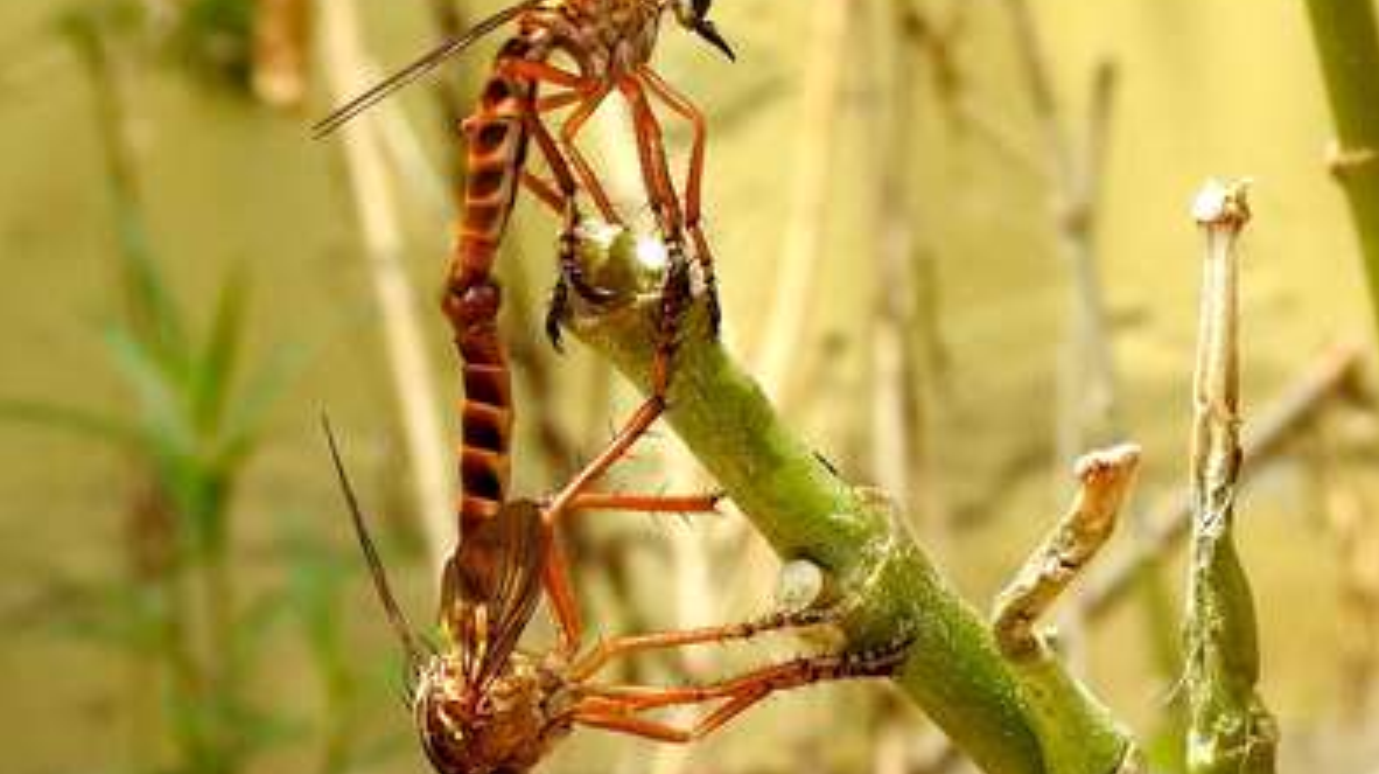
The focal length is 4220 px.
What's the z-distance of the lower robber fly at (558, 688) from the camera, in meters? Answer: 0.190
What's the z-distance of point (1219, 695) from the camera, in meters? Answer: 0.183
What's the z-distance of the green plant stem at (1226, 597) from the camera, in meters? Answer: 0.181
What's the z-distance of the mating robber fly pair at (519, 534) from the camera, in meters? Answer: 0.189
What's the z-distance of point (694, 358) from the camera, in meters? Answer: 0.166
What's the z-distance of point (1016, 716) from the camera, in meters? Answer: 0.174
